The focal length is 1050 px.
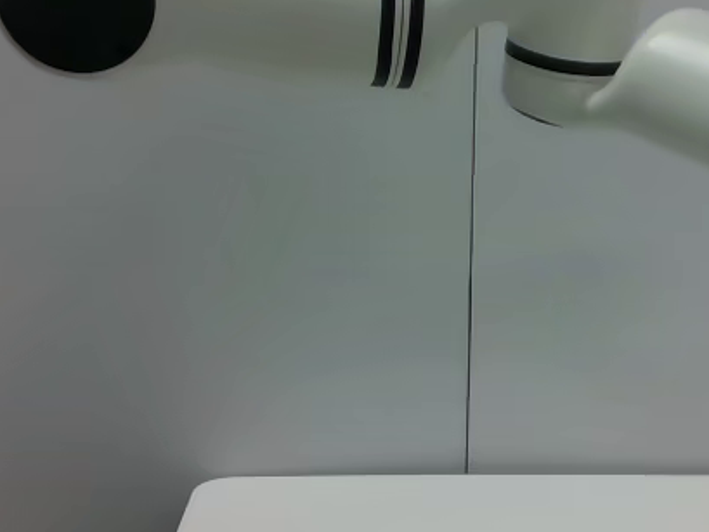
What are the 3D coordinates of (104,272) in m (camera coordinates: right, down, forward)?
(-0.179, 0.005, 0.777)

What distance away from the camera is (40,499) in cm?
80.4

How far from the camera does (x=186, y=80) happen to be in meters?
0.753

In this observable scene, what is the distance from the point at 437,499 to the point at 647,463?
7.25 inches

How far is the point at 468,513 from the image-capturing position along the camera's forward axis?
2.449 feet

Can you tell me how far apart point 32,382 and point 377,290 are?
258 mm

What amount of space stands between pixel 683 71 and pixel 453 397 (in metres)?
0.428

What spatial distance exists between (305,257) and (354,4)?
0.363 metres

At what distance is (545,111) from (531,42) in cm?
3.5

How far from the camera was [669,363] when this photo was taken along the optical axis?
2.682ft

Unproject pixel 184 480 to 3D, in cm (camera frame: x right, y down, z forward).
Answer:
(-12.7, 16.2, 80.9)

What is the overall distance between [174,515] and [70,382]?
128 mm

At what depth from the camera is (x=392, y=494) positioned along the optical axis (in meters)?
0.777

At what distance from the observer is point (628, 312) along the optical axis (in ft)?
2.653

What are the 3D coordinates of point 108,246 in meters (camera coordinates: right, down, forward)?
(-0.176, -0.014, 0.774)

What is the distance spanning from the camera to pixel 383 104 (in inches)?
30.04

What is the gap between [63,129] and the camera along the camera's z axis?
29.73 inches

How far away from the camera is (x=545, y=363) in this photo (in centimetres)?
81.3
